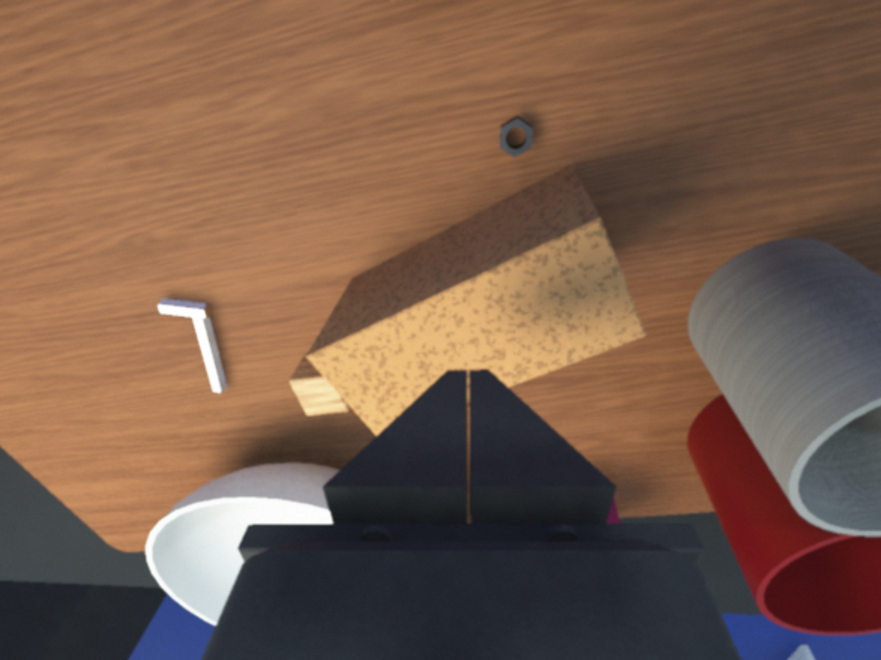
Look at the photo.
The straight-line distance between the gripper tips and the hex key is 7 in.
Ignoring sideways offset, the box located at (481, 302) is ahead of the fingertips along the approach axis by 1 in.
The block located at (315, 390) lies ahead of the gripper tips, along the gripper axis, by 3 in.
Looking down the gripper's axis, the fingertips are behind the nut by 3 in.
